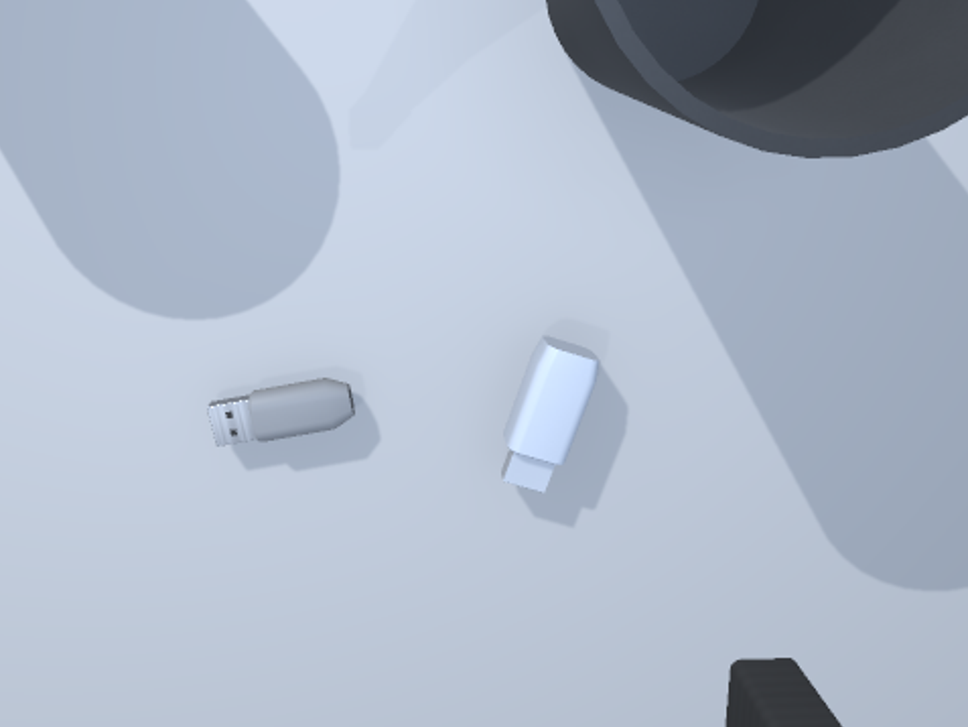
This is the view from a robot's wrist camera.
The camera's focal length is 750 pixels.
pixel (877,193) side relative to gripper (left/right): right
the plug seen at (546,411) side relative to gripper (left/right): right
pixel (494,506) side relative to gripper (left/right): right
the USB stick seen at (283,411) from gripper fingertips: 130 mm
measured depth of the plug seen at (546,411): 202 mm
